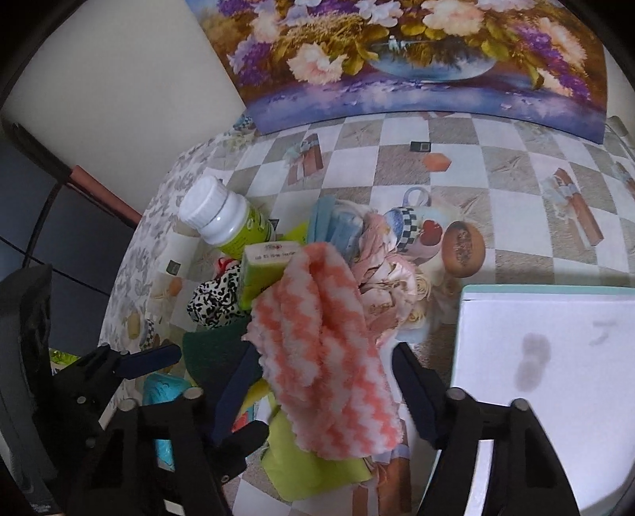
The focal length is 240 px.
Which object, the point at [128, 206] or the point at [265, 241], has more distance to the camera?
the point at [128, 206]

Pick the farther one: the point at [119, 303] or the point at [381, 126].
the point at [119, 303]

Quick one: depth of the point at [312, 465]? (Unit: millimetres)
~150 millimeters

Need depth of the point at [209, 122] from the camera. (Unit: millimetres)
~465 millimeters

How far does the point at [390, 394] lie from the point of view of this shot? (Unit: millimetres)
~144 millimeters

The point at [265, 241] and the point at [119, 303]: distance? (Unit: millimetres)
~455 millimeters

